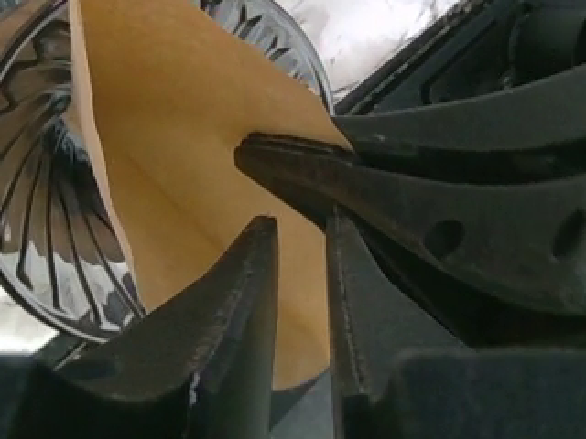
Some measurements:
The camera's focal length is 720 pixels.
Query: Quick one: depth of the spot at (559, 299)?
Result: ~0.097 m
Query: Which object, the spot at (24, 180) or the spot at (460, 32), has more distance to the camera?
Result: The spot at (460, 32)
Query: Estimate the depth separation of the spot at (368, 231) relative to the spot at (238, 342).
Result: ~0.065 m
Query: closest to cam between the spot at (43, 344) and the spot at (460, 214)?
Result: The spot at (460, 214)
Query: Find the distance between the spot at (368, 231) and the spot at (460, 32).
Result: ~0.349 m
